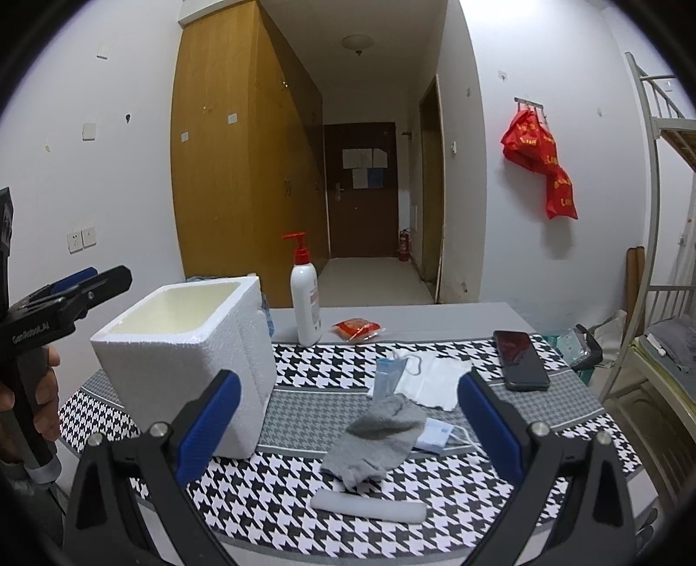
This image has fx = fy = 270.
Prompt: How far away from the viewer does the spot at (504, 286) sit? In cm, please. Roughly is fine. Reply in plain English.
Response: The camera is separated from the spot at (504, 286) by 131cm.

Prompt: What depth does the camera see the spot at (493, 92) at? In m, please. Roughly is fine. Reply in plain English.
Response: In this image, the depth of the spot at (493, 92) is roughly 0.92m.

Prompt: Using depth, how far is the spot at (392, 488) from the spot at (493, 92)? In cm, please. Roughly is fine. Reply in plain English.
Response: Taking depth into account, the spot at (392, 488) and the spot at (493, 92) are 160cm apart.

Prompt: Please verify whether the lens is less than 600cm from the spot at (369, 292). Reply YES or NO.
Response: YES.

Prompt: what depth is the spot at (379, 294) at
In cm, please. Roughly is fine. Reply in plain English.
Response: Looking through the camera, the spot at (379, 294) is about 268cm away.

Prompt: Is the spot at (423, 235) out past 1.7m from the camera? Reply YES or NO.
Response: YES.

